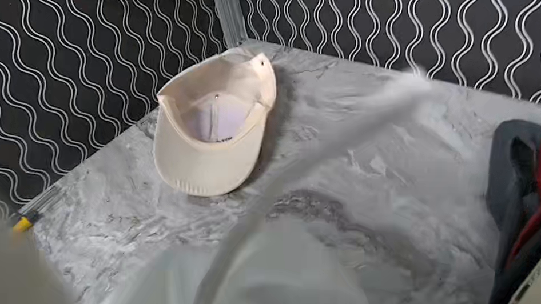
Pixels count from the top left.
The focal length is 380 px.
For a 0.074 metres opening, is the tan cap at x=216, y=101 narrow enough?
no

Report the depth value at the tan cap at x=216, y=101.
Close to 756 millimetres.

